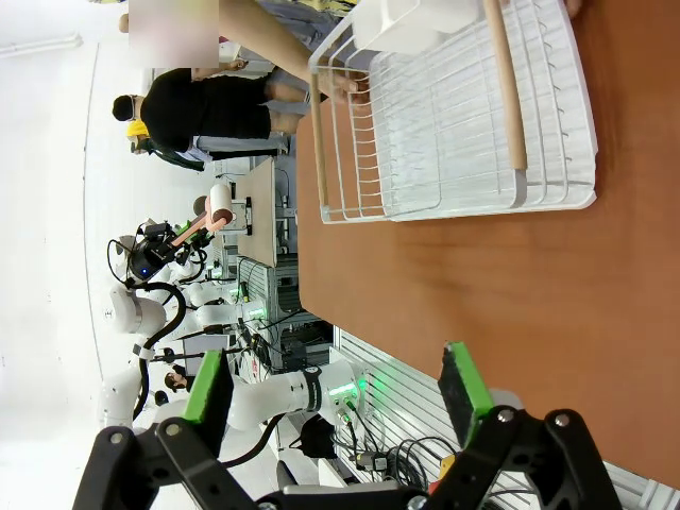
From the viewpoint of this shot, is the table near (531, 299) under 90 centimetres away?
Yes
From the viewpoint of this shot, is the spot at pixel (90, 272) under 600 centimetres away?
Yes
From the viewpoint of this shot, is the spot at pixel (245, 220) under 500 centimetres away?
Yes
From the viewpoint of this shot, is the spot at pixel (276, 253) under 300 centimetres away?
Yes
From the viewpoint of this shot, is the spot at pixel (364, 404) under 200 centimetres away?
Yes
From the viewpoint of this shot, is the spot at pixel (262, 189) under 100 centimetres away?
No
